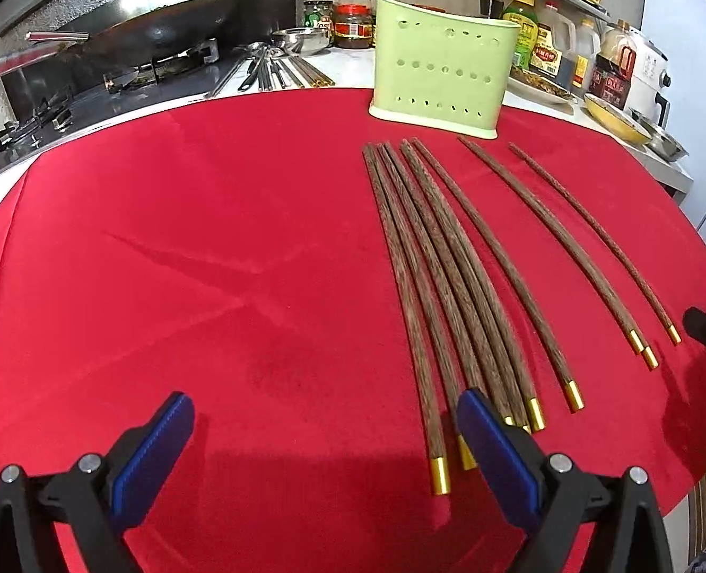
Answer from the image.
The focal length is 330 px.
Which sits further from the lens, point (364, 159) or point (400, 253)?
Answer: point (364, 159)
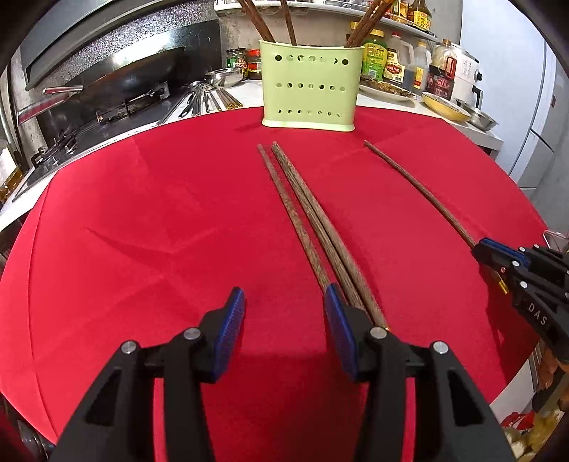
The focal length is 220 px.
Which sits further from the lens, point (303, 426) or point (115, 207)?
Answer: point (115, 207)
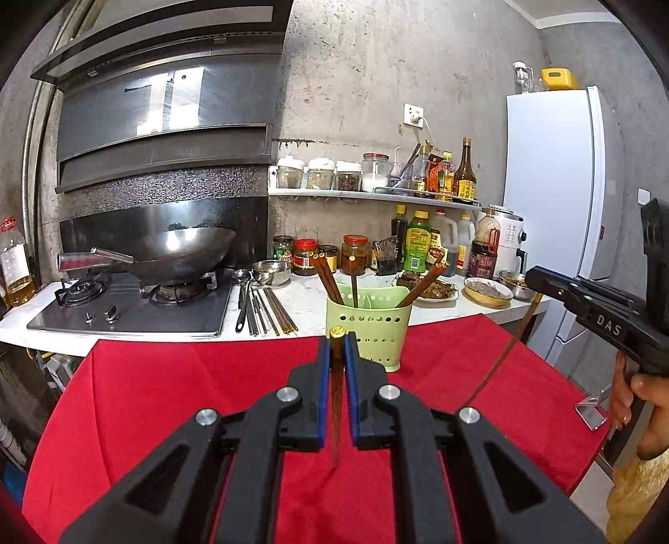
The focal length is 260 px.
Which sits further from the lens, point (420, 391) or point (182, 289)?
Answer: point (182, 289)
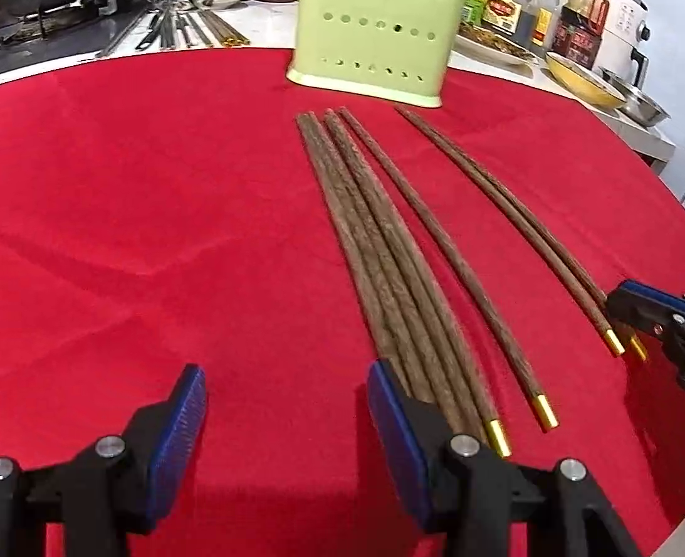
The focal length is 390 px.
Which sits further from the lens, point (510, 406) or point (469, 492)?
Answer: point (510, 406)
